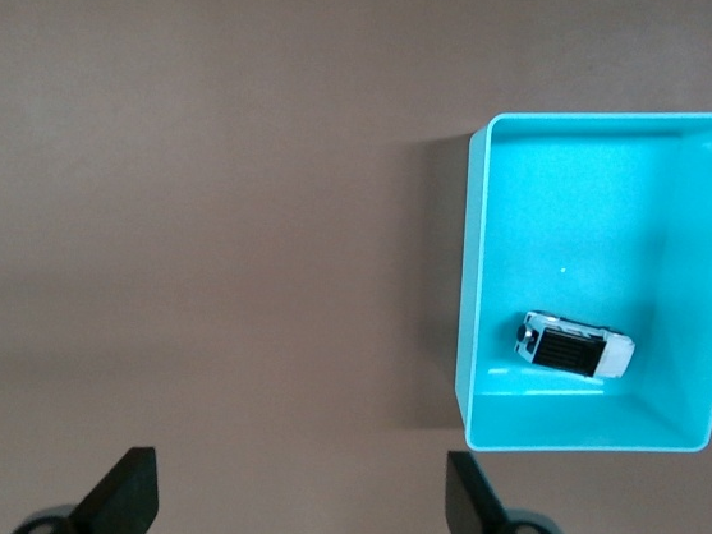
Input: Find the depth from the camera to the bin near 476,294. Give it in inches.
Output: The depth is 18.1in.
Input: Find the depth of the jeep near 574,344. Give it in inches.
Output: The depth is 20.5in.
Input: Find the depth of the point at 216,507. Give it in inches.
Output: The depth is 23.8in.
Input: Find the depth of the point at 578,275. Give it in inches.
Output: The depth is 22.2in.
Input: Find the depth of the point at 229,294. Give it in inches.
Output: The depth is 21.9in.
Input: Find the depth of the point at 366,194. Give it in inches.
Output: The depth is 21.3in.
